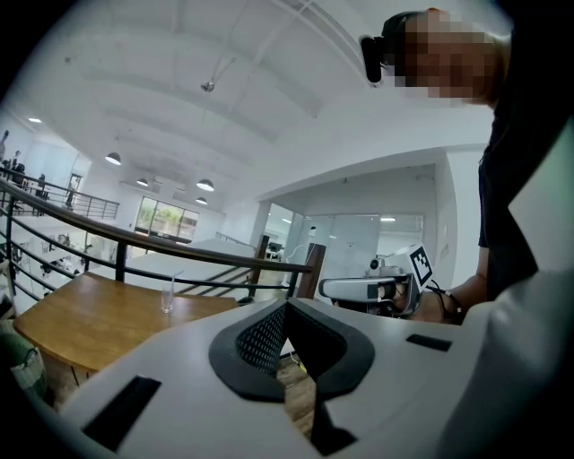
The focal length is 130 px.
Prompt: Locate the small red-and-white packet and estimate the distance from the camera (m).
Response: not in view

Prompt: Point to the cup, then give the depth in m.
Response: (167, 299), 0.52 metres

